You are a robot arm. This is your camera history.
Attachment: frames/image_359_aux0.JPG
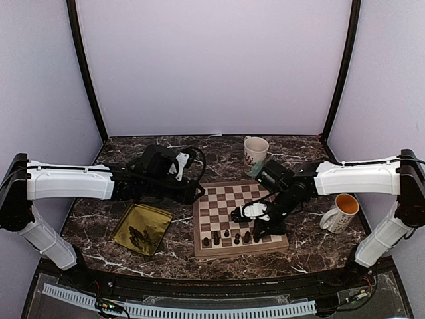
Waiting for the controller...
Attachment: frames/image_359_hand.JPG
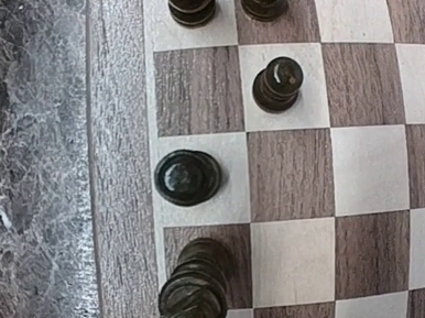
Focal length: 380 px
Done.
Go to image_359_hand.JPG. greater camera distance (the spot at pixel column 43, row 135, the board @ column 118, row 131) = the spot at pixel column 43, row 135
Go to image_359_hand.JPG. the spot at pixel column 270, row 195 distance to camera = 12.6 cm
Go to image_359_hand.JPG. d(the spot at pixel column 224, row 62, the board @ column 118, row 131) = 4.4 cm
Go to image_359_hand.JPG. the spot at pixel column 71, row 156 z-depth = 15.2 cm
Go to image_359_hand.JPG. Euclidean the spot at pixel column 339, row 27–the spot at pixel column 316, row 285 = 9.3 cm
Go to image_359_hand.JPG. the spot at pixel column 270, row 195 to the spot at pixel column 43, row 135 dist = 9.9 cm
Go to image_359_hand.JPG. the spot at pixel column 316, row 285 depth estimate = 12.5 cm
